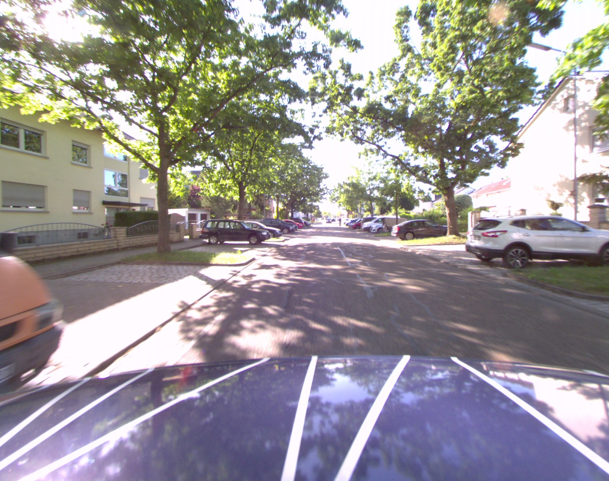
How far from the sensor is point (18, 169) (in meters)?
12.8

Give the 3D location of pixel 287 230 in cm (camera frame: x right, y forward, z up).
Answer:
(-205, 2960, 111)

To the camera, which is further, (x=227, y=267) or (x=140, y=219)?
(x=140, y=219)

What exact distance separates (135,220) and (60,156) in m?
4.90

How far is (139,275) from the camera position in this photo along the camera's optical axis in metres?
8.50

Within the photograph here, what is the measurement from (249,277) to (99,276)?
14.6 ft

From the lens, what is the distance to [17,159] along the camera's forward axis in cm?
1279

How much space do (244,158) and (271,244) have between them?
5821mm

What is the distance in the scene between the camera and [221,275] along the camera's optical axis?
8.66 m

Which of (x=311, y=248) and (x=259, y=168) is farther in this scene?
(x=259, y=168)

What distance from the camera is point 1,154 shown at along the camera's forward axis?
12.1 meters

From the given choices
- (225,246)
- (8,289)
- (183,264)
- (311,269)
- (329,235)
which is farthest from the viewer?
(329,235)

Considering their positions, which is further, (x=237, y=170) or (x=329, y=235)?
(x=329, y=235)

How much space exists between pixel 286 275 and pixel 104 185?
16339 millimetres

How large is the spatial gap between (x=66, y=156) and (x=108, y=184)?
526 centimetres

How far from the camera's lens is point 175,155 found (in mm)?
10120

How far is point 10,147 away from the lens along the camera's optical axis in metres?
14.8

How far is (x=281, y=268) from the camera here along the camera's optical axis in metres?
9.52

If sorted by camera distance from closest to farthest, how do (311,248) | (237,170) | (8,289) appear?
(8,289)
(311,248)
(237,170)

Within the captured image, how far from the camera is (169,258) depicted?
10.2 metres

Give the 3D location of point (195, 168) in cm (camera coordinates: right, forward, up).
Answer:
(-476, 1163, 314)

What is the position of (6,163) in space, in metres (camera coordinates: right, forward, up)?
(-13.41, 12.34, 3.48)

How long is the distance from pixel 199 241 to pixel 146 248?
17.2 ft
